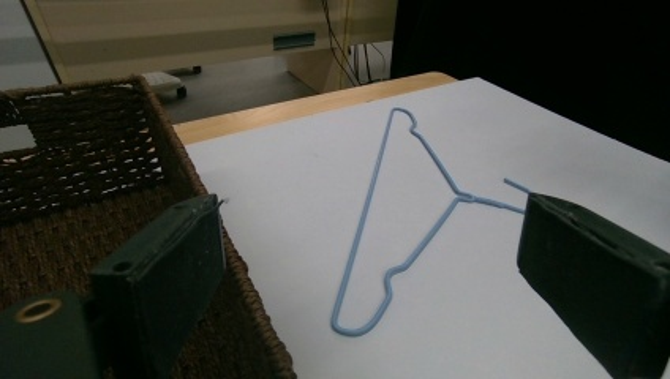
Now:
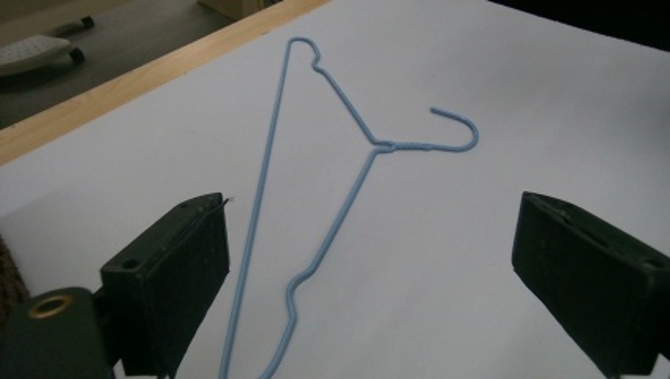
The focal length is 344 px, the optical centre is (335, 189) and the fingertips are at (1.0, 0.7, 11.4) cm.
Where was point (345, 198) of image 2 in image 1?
[433, 226]
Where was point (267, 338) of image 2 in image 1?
[369, 303]
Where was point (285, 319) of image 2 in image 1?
[382, 294]
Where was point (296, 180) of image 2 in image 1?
[394, 205]
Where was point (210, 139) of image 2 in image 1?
[329, 163]
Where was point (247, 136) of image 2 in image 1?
[357, 167]
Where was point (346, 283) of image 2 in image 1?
[432, 282]
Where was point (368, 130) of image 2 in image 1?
[453, 183]
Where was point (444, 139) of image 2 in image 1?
[513, 202]
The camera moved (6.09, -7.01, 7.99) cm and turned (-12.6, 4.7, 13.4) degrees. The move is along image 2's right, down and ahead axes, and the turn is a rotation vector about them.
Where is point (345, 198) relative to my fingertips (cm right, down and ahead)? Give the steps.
In image 1: (433, 226)
Lens distortion: small
With the camera's turn undone = (433, 226) rotated by (12.6, -4.7, -13.4) degrees = (401, 130)
Shift in y = 130 - 198 = -68 px
Pixels from centre = 130 - 189 = -59 px
Depth = (focal length * move down - pixels from centre * move ahead) / shift = (344 * (-7.01) - (-59) * 7.99) / (-68) = (-2411.44 - (-471.41)) / (-68) = -1940.03 / (-68) = 28.5 cm
Right of the camera = (x - centre x) * depth / focal length = (345 - 335) * 28.5 / 344 = 0.8 cm
Down from the camera = (y - centre y) * depth / focal length = (198 - 189) * 28.5 / 344 = 0.7 cm
Offset = (right, down, depth) - fingertips = (0.8, 0.7, 28.5) - (1.0, 0.7, 11.4) = (-0.2, 0.0, 17.1) cm
Would closing now pinch that exact spot? no
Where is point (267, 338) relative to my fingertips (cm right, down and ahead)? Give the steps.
In image 1: (369, 303)
Lens distortion: small
With the camera's turn undone = (369, 303) rotated by (12.6, -4.7, -13.4) degrees = (356, 217)
Shift in y = 217 - 338 = -121 px
Pixels from centre = 217 - 189 = 28 px
Depth = (focal length * move down - pixels from centre * move ahead) / shift = (344 * (-7.01) - 28 * 7.99) / (-121) = (-2411.44 - 223.72) / (-121) = -2635.16 / (-121) = 21.8 cm
Right of the camera = (x - centre x) * depth / focal length = (267 - 335) * 21.8 / 344 = -4.3 cm
Down from the camera = (y - centre y) * depth / focal length = (338 - 189) * 21.8 / 344 = 9.4 cm
Offset = (right, down, depth) - fingertips = (-4.3, 9.4, 21.8) - (1.0, 0.7, 11.4) = (-5.3, 8.7, 10.4) cm
Would closing now pinch that exact spot? no
